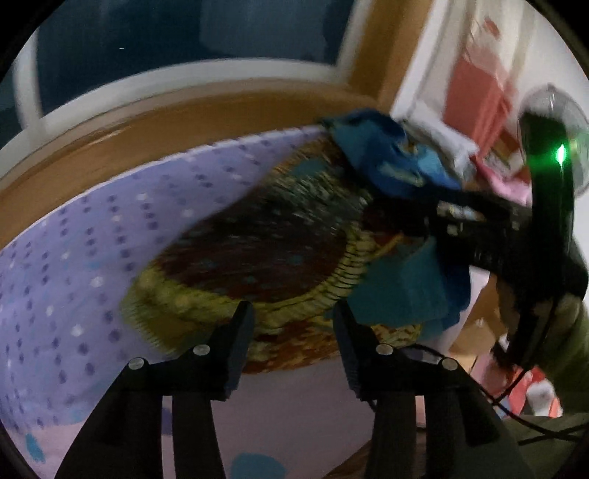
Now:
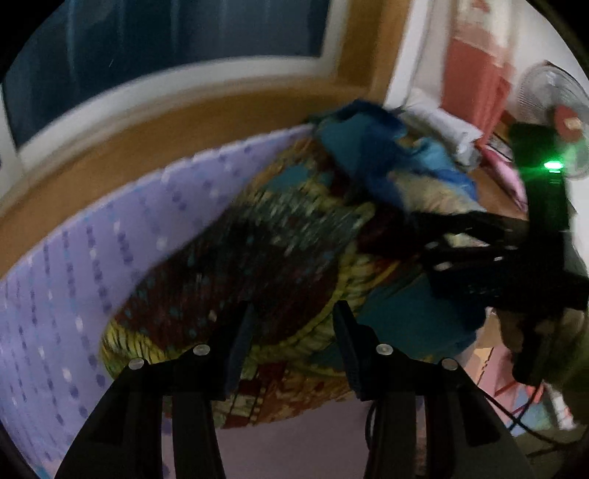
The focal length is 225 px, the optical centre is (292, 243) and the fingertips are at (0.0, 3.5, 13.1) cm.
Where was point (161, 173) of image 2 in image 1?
[184, 154]
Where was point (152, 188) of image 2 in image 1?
[176, 166]
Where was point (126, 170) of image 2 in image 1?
[150, 149]
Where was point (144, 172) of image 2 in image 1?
[168, 152]
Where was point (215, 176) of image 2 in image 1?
[236, 162]
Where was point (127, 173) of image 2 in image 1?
[151, 151]
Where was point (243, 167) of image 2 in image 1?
[262, 157]
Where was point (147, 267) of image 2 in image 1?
[173, 233]
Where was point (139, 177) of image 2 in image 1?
[163, 156]
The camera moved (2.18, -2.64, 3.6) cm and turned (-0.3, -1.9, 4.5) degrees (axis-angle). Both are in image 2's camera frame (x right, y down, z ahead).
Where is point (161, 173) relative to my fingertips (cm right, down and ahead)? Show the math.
Same point in image 1: (184, 154)
Lens distortion: too large to triangulate
Depth by eye ~ 26.0 cm
Right of the camera ~ -18.1 cm
Down from the camera ~ -9.6 cm
Offset = (right, down, depth) - fingertips = (-18.1, -9.6, 26.0) - (0.0, 3.5, 13.1) = (-18.1, -13.1, 12.9) cm
Between the fingers? no
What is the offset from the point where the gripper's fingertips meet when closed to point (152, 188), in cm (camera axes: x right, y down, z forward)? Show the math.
Same point in image 1: (176, 166)
Lens distortion: too large to triangulate
Depth by eye ~ 25.7 cm
Right of the camera ~ -19.2 cm
Down from the camera ~ -7.4 cm
Offset = (right, down, depth) - fingertips = (-19.2, -7.4, 25.7) - (0.0, 3.5, 13.1) = (-19.2, -10.9, 12.6) cm
Between the fingers? no
